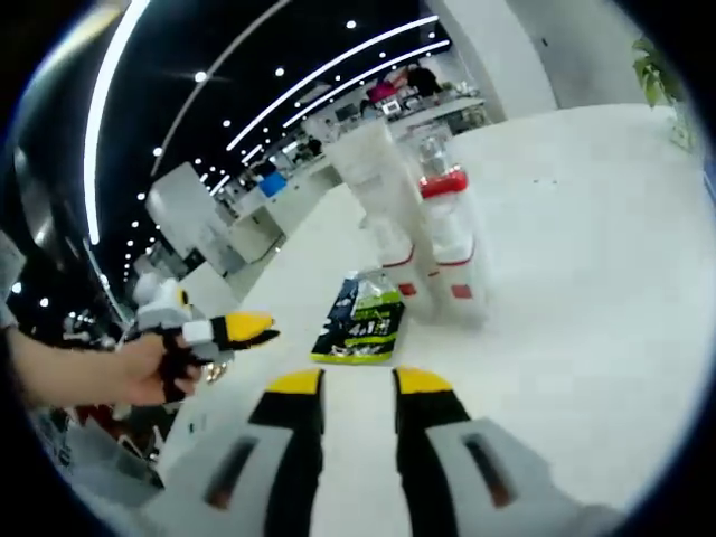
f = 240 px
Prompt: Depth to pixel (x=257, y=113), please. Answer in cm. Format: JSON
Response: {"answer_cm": 400.3}

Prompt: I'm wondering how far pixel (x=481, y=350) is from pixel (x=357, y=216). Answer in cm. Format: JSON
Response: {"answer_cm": 44.9}

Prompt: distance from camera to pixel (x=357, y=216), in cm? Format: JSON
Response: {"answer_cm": 56.0}

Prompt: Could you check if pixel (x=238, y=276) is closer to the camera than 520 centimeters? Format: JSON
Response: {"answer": true}

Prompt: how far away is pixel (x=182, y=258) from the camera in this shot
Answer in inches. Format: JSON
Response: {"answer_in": 145.5}

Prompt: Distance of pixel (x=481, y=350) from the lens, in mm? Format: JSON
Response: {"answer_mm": 169}

